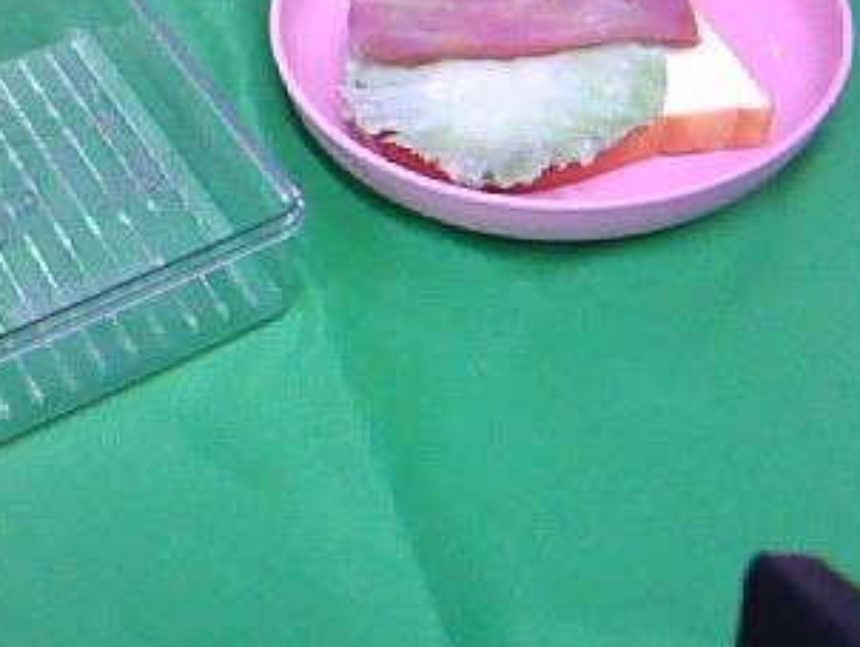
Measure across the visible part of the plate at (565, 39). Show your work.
Real span ≈ 20.6 cm
Opposite edges: (271, 39), (852, 39)
Span in the image = 852 - 271 = 581 px
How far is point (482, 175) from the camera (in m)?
0.474
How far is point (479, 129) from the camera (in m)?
0.483
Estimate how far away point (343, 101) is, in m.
0.503
